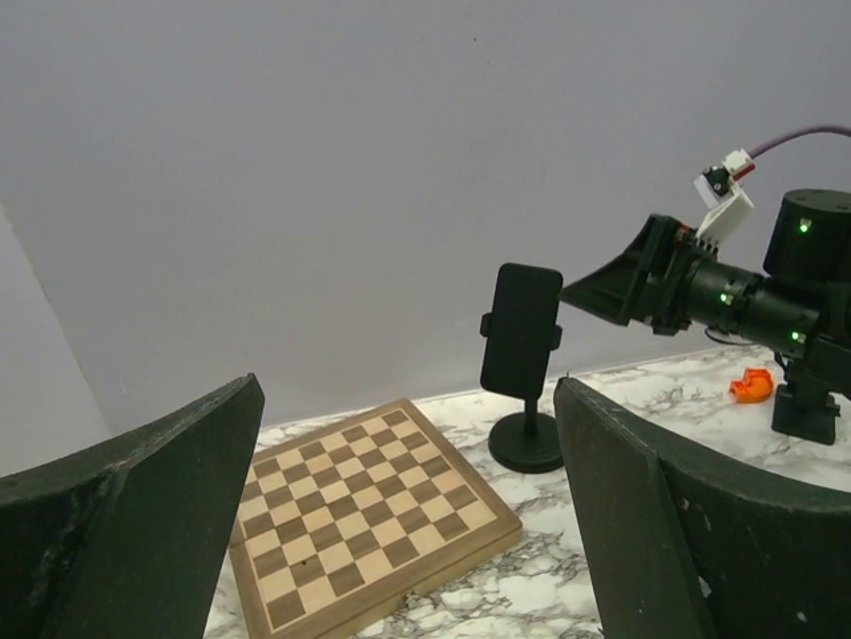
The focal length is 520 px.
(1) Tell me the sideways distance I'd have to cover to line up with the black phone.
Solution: 10.7 centimeters right
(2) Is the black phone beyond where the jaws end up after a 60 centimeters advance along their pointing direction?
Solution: nope
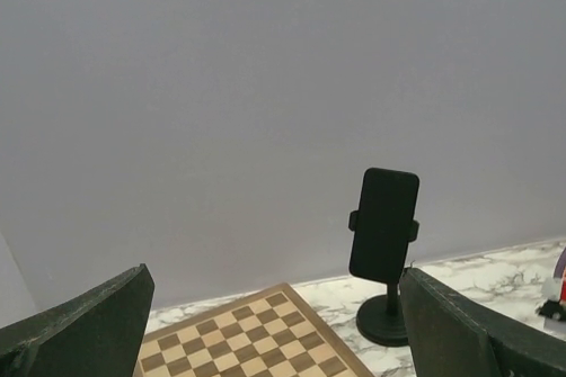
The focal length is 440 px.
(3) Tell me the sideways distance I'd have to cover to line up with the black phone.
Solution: 11.9 centimeters right
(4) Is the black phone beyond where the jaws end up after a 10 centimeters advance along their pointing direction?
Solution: yep
